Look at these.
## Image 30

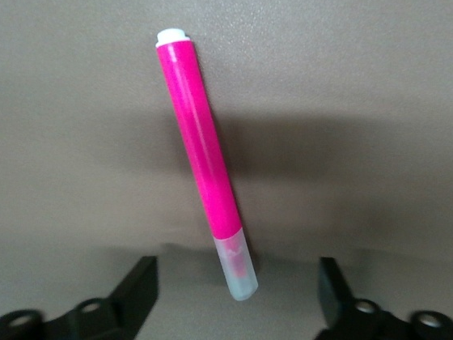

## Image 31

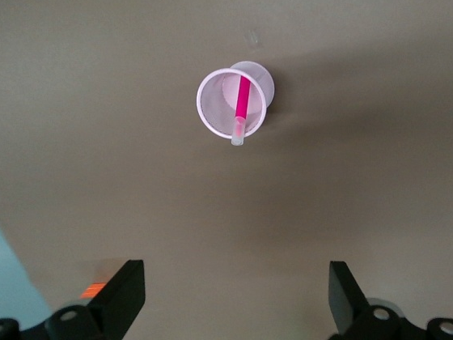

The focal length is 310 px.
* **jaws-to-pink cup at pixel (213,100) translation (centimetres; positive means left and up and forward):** [+5.3, +10.6, +28.9]
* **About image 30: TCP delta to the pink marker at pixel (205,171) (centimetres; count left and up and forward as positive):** [+1.4, +5.4, -1.5]
